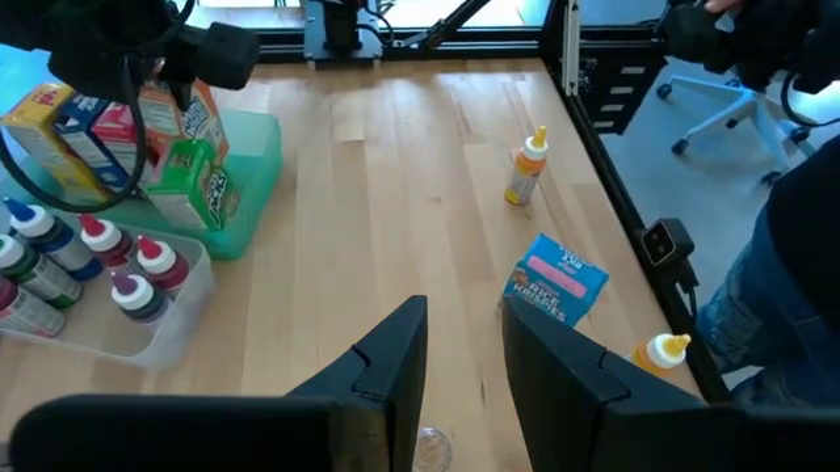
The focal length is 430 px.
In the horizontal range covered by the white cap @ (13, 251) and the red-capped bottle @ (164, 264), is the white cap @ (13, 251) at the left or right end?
Left

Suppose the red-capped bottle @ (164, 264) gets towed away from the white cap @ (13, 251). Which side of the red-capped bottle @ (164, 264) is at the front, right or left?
Right

